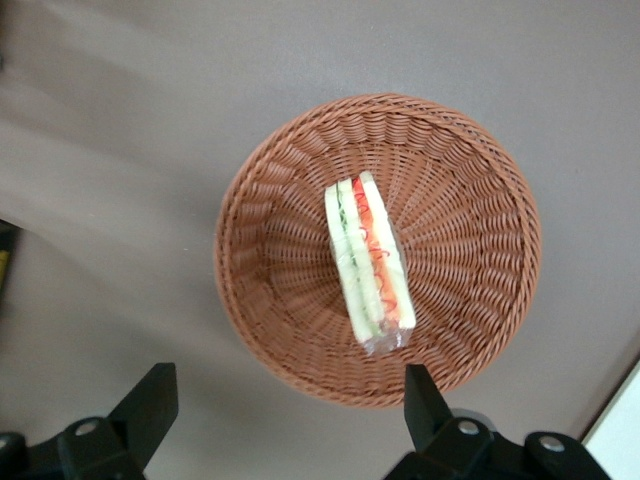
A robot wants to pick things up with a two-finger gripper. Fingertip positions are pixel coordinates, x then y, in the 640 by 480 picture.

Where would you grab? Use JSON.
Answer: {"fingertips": [[332, 297], [412, 264]]}

